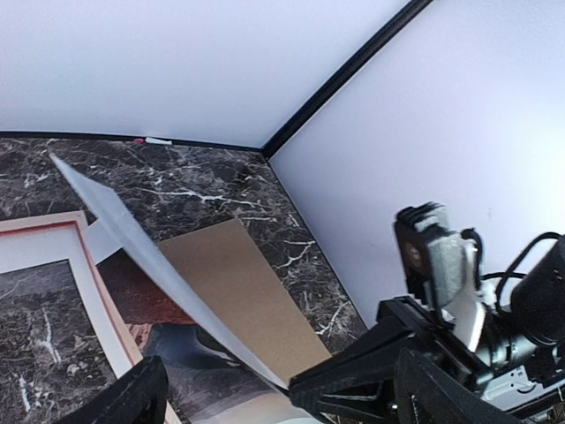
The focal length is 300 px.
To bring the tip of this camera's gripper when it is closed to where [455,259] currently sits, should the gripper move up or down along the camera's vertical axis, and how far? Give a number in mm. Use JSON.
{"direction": "up", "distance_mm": 31}

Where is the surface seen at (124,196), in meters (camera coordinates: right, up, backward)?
(-0.251, 0.028, -0.464)

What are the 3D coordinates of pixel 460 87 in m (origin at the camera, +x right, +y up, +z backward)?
(0.434, 0.295, -0.575)

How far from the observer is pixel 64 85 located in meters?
0.376

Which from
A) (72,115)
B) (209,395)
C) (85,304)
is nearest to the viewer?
(85,304)

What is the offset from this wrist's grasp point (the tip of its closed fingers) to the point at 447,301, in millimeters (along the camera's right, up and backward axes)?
(89, 7, -46)

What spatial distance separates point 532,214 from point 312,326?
1.777 feet

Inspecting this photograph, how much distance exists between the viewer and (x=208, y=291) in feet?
1.526

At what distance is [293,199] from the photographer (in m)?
0.885

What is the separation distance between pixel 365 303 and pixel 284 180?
42.5 centimetres

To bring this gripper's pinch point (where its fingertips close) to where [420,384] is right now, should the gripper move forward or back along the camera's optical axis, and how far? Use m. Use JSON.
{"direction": "back", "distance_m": 0.020}

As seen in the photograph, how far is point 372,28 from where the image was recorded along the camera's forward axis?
64.5cm

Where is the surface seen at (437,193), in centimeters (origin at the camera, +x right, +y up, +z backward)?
(38.0, 4.5, -63.9)

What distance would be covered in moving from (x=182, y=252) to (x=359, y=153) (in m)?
0.513

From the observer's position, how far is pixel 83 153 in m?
0.447

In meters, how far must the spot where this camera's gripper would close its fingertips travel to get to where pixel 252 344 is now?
0.400

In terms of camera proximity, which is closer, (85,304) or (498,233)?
(85,304)

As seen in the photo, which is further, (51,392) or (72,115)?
(72,115)

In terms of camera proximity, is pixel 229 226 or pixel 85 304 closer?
pixel 85 304

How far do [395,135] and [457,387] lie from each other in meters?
0.718

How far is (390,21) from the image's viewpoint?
0.635 meters

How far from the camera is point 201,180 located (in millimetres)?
614

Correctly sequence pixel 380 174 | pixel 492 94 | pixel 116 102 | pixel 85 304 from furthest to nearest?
pixel 380 174
pixel 492 94
pixel 116 102
pixel 85 304

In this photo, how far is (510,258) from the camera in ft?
1.743

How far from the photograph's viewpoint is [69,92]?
39.3 centimetres

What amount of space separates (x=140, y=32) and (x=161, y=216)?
31.0 cm

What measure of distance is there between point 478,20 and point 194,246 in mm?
817
